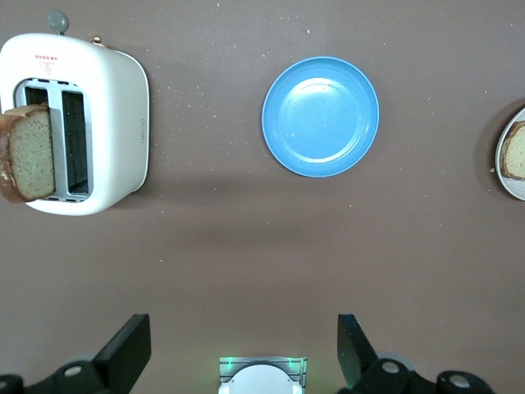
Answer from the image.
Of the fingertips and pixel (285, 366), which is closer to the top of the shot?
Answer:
The fingertips.
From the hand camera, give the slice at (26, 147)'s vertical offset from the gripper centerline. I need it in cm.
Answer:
Up: 10 centimeters.
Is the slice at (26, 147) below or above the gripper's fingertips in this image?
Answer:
Above.
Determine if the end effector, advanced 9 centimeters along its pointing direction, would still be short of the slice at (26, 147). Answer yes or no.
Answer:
Yes.
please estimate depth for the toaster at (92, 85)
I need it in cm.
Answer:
About 37 centimeters.
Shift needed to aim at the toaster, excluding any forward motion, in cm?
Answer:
Left: 19 centimeters, then up: 18 centimeters.
